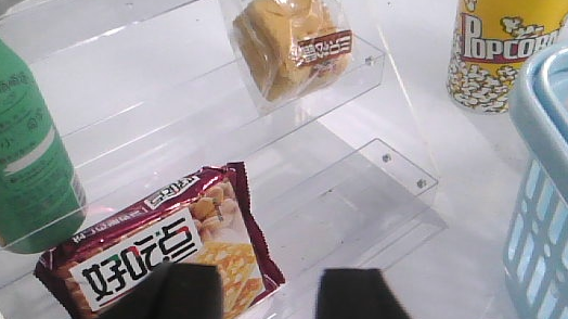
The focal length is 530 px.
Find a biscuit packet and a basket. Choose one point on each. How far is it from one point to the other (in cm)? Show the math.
Biscuit packet: pixel (289, 34), depth ≈ 39.4 cm
Basket: pixel (562, 257), depth ≈ 32.7 cm
Offset across the image ≈ 22.6 cm
Depth offset = 39.4 − 32.7 = 6.7 cm
Total distance = √(offset across the image² + depth offset²) = √(22.6² + 6.7²) = 23.6 cm
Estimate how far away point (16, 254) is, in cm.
33.6
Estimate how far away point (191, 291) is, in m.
0.104
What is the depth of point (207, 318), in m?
0.096
